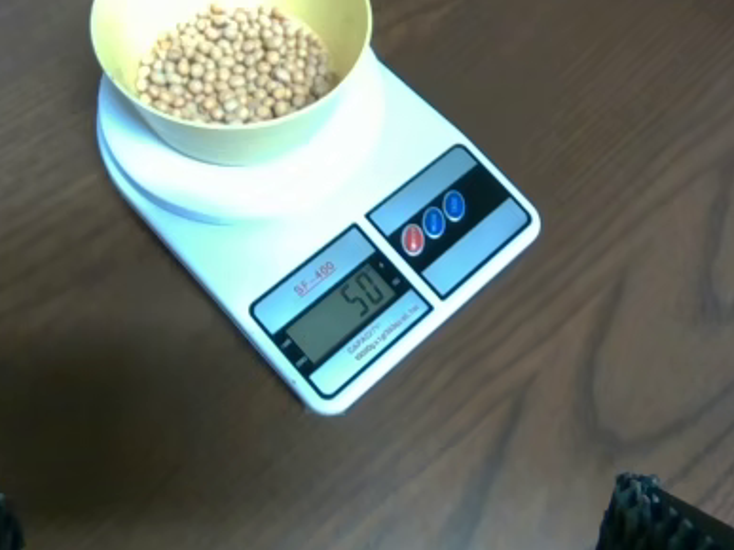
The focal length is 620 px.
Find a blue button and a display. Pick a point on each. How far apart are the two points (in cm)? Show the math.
Blue button: at (454, 200), depth: about 30.2 cm
Display: at (357, 300), depth: about 28.1 cm
Gap across the image: about 6.9 cm
Depth gap = 30.2 - 28.1 = 2.1 cm
Total distance = sqrt(gap across the image^2 + depth gap^2) = sqrt(6.9^2 + 2.1^2) = 7.2 cm
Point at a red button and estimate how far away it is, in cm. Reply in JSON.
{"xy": [412, 234], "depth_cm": 29.4}
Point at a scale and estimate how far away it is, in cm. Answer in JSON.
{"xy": [340, 239], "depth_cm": 28.8}
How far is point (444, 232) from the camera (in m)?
0.297
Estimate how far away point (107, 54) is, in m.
0.254
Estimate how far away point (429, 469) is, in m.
0.271
